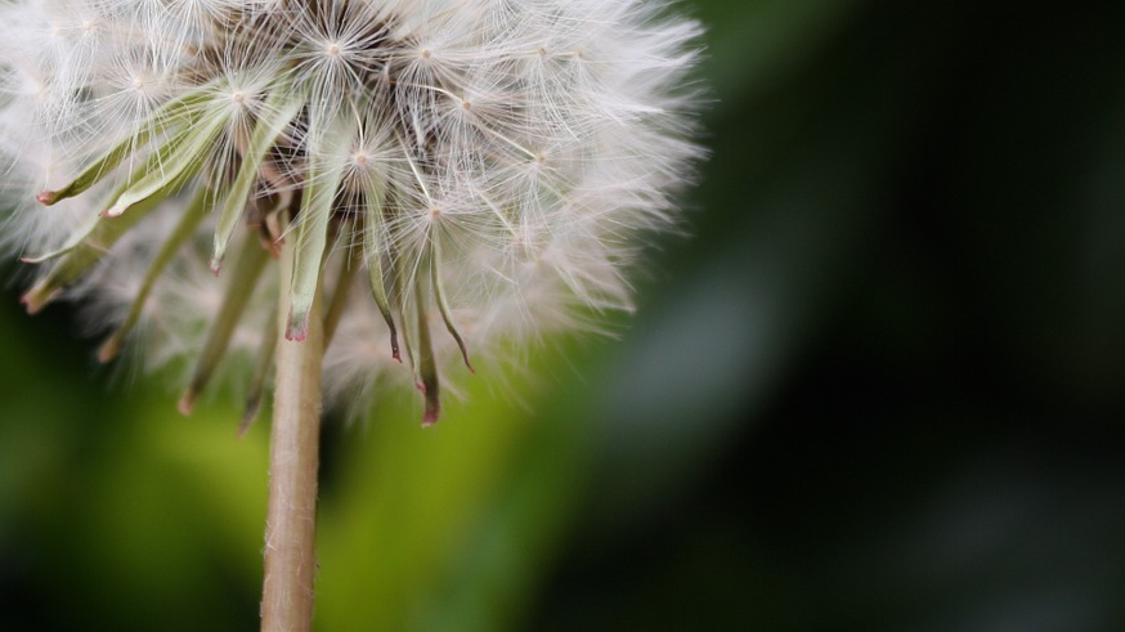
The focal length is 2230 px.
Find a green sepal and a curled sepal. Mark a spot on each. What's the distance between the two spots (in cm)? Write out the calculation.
Green sepal: at (126, 146), depth ≈ 13.4 cm
Curled sepal: at (316, 216), depth ≈ 12.2 cm
Difference in the image plane ≈ 1.2 cm
Depth difference = 13.4 - 12.2 = 1.2 cm
Total distance = √(difference in the image plane² + depth difference²) = √(1.2² + 1.2²) = 1.7 cm
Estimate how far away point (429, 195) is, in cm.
13.4
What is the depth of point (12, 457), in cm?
25.3
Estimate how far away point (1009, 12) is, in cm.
28.5
